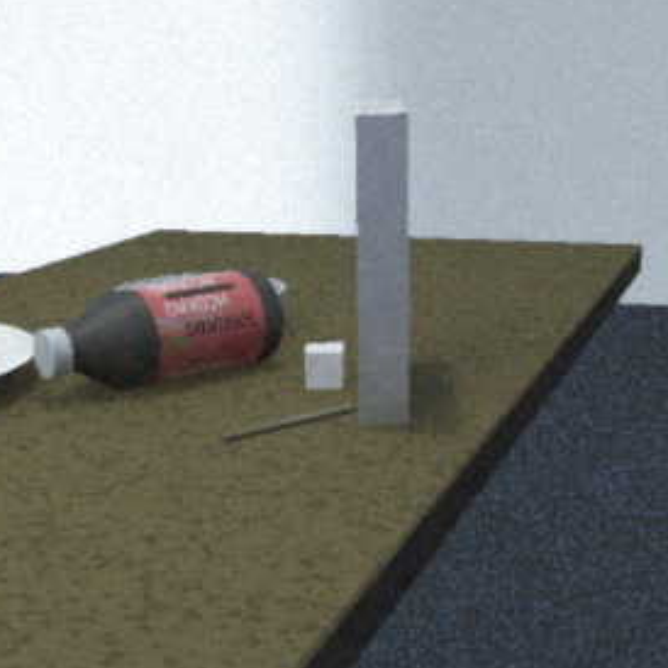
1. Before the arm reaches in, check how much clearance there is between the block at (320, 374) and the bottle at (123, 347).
0.032 metres.
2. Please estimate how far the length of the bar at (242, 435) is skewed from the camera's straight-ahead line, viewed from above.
54°.
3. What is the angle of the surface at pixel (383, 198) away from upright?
0°.
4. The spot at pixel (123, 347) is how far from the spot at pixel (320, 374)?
0.126 metres.
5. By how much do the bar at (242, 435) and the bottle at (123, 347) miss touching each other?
0.103 metres.
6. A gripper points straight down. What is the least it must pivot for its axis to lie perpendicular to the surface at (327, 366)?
90°.
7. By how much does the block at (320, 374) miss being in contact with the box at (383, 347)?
0.010 metres.
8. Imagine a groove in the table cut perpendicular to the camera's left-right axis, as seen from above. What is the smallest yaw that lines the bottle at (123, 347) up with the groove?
51°.
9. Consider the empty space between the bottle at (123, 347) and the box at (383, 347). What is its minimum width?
0.051 metres.
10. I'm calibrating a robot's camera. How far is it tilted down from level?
13°.
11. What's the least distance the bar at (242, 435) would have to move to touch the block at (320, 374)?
0.046 metres.
